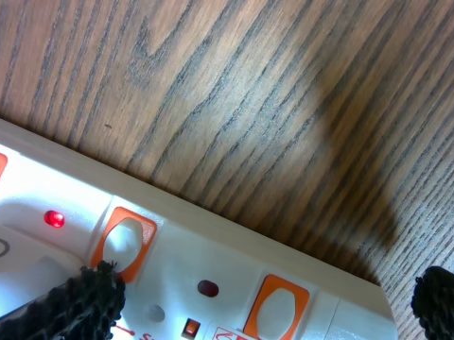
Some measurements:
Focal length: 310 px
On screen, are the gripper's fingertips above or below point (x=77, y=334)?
The gripper's fingertips appear above point (x=77, y=334) in the 2D image.
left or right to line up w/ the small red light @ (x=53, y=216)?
To line up with the small red light @ (x=53, y=216), the gripper must shift left.
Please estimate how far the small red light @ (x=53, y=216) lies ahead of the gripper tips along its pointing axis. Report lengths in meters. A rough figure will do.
Ignoring sideways offset, the small red light @ (x=53, y=216) is ahead of the fingertips along the gripper's axis by 0.01 m.
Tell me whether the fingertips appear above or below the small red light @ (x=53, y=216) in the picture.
In the picture, the fingertips are below the small red light @ (x=53, y=216).
